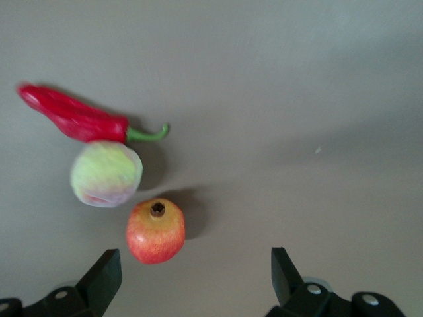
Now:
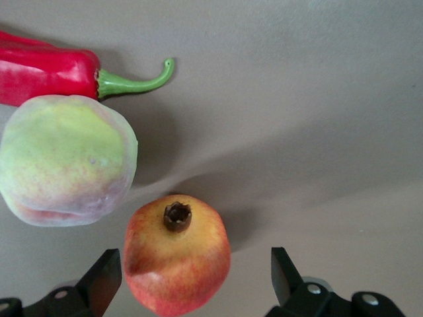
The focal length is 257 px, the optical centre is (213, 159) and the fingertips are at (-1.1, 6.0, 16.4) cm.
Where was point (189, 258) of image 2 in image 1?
[160, 231]
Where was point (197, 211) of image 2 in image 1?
[169, 208]
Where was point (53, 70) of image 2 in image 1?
[105, 128]
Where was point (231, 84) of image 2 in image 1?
[198, 141]
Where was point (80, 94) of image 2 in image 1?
[117, 140]
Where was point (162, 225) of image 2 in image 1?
[149, 213]
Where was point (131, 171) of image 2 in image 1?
[137, 183]
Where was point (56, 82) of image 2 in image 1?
[106, 133]
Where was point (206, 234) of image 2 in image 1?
[171, 220]
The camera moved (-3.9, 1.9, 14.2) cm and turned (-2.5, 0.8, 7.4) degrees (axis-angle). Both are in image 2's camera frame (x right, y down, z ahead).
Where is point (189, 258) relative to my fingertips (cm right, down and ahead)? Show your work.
Same point in image 1: (160, 231)
Lens distortion: small
With the camera's turn undone = (160, 231) rotated by (2.5, -0.8, -7.4) degrees = (166, 226)
Parallax in y = 226 - 258 = -32 px
Pixels from centre = 226 - 159 = 67 px
Depth = (focal length * move down - pixels from centre * move ahead) / parallax = (257 * 1.9 - 67 * 14.2) / (-32) = (488.3 - 951.4) / (-32) = -463.1 / (-32) = 14.5 cm
Right of the camera = (x - centre x) * depth / focal length = (189 - 213) * 14.5 / 257 = -1.4 cm
Down from the camera = (y - centre y) * depth / focal length = (258 - 159) * 14.5 / 257 = 5.6 cm
Offset = (right, down, depth) - fingertips = (-1.4, 5.6, 14.5) - (-1.1, 6.0, 16.4) = (-0.3, -0.4, -1.9) cm
Would closing now pinch that exact spot? yes
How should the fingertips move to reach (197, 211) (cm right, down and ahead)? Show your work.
Same point in image 1: (169, 208)
Lens distortion: small
With the camera's turn undone = (169, 208) rotated by (2.5, -0.8, -7.4) degrees = (172, 202)
Parallax in x = 172 - 197 = -25 px
Pixels from centre = 172 - 213 = -41 px
Depth = (focal length * move right - pixels from centre * move ahead) / parallax = (257 * (-3.9) - (-41) * 14.2) / (-25) = (-1002.3 - (-582.2)) / (-25) = -420.1 / (-25) = 16.8 cm
Right of the camera = (x - centre x) * depth / focal length = (197 - 213) * 16.8 / 257 = -1.0 cm
Down from the camera = (y - centre y) * depth / focal length = (211 - 159) * 16.8 / 257 = 3.4 cm
Offset = (right, down, depth) - fingertips = (-1.0, 3.4, 16.8) - (-1.1, 6.0, 16.4) = (0.1, -2.6, 0.4) cm
Would closing now pinch that exact spot? no
